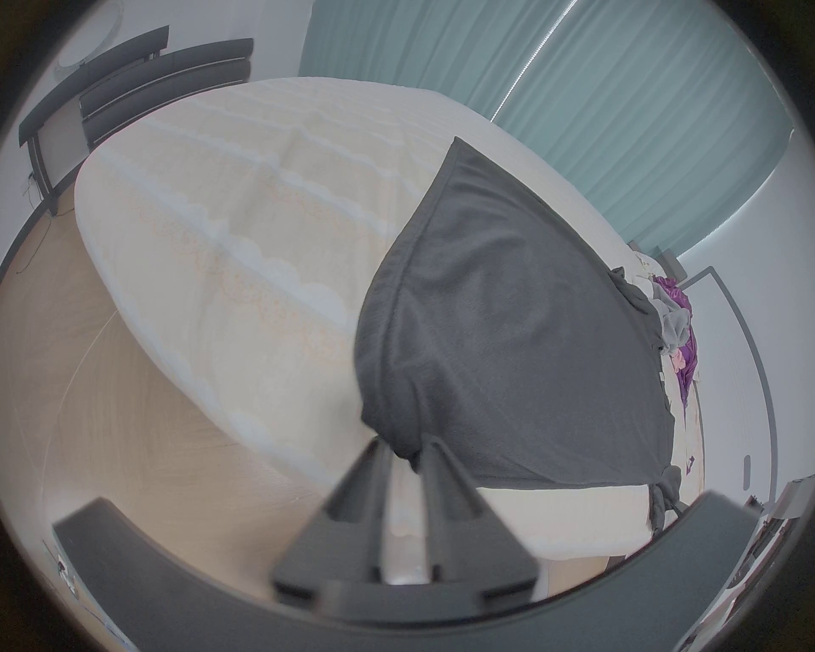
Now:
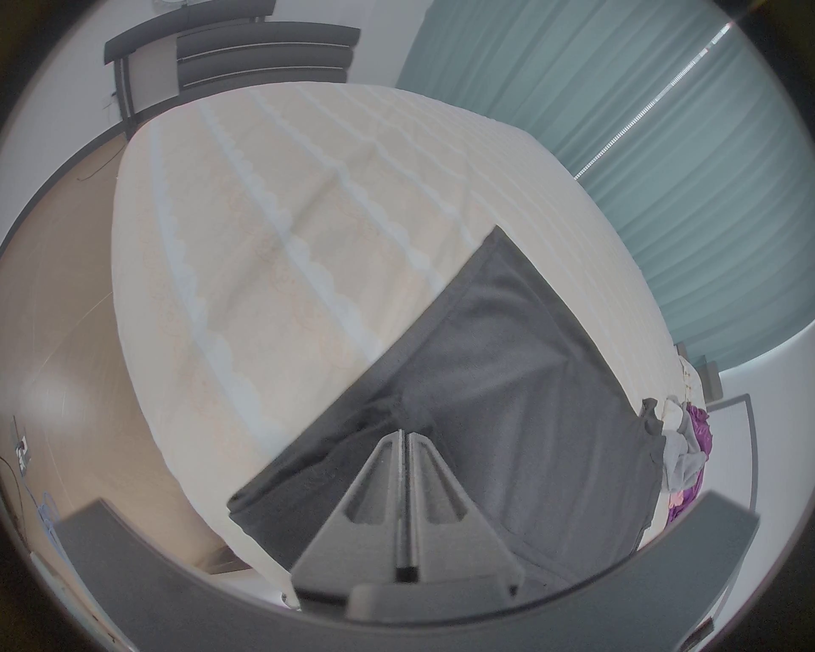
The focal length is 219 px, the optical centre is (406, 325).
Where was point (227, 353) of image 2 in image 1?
[254, 247]
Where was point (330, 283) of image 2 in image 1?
[327, 190]
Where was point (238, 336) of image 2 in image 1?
[262, 234]
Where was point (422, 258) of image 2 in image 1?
[390, 172]
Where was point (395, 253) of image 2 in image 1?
[368, 170]
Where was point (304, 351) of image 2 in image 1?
[325, 232]
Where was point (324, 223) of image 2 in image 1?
[304, 159]
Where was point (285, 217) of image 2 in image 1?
[271, 160]
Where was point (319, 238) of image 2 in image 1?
[306, 167]
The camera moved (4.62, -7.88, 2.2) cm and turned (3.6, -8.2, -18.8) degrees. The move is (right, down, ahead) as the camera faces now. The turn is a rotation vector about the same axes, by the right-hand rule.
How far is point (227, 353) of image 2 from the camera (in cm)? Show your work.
Same point in image 1: (254, 247)
Lens distortion: too large to triangulate
Depth ~ 10.2 cm
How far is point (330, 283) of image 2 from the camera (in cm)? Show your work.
Same point in image 1: (327, 190)
Lens distortion: too large to triangulate
Depth ~ 13.9 cm
